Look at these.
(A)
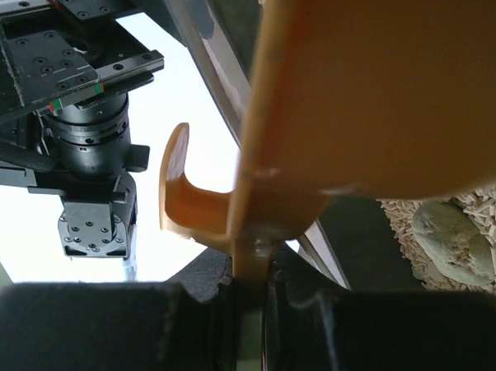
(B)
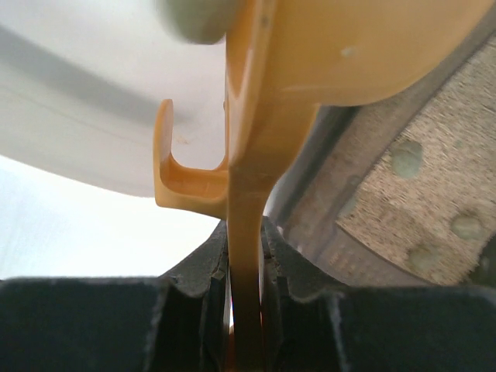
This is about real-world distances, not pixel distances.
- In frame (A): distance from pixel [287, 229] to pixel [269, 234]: 0.6 cm
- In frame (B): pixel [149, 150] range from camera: 22.6 cm
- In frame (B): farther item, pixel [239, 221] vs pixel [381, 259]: pixel [381, 259]
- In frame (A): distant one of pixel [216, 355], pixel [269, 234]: pixel [269, 234]
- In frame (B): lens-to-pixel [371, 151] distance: 18.1 cm
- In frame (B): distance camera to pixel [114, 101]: 22.2 cm
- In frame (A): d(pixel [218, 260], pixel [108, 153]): 20.4 cm
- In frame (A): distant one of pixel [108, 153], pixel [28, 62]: pixel [108, 153]
